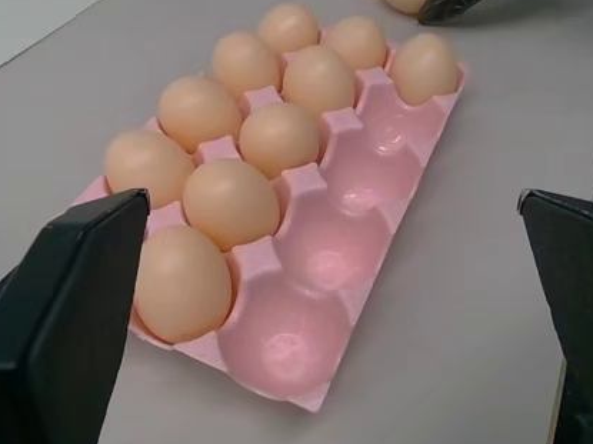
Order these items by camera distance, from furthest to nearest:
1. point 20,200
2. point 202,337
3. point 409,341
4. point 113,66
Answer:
point 113,66 → point 20,200 → point 409,341 → point 202,337

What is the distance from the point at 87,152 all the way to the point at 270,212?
13.4cm

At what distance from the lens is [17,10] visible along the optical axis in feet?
1.363

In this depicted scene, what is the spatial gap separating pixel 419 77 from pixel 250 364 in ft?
0.579

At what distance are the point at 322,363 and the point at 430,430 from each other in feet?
0.151

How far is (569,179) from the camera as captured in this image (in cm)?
30.1

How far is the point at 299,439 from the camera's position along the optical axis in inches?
8.30

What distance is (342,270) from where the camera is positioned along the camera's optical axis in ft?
0.827

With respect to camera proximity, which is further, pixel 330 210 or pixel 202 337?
pixel 330 210

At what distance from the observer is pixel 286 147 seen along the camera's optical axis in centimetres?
25.1

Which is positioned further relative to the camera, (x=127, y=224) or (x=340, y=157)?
(x=340, y=157)

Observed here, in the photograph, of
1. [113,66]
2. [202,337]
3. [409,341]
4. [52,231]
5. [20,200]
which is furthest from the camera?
[113,66]

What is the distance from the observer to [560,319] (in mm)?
94

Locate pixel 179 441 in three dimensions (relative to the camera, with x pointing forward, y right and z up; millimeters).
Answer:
(210, -43, -80)

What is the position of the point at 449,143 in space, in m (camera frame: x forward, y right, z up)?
(0.320, 0.087, 0.045)

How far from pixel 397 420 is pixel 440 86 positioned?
6.86 inches

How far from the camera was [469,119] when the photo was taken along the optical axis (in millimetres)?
334

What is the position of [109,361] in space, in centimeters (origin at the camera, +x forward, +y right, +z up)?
(8.4, -2.8, -2.1)

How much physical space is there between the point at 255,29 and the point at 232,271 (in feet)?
0.764

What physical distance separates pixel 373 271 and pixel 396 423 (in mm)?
56

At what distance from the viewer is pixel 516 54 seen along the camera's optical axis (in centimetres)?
37.4

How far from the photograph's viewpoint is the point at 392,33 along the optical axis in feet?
1.287

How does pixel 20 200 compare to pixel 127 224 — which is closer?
pixel 127 224
